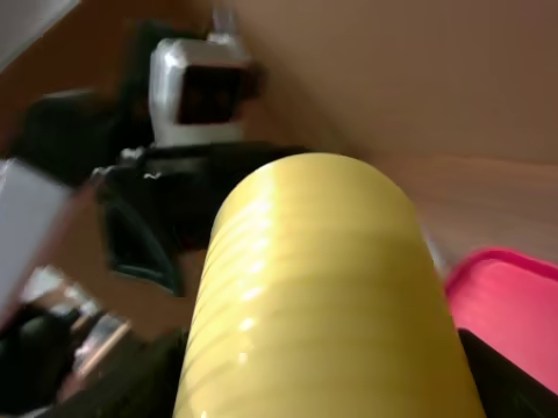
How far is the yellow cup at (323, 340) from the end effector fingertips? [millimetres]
30
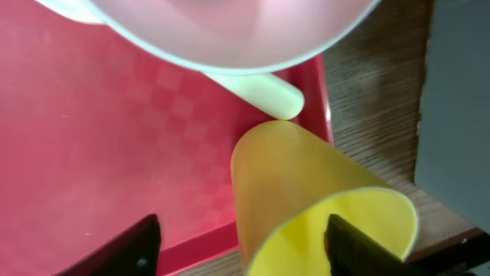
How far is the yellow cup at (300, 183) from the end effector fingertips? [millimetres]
28
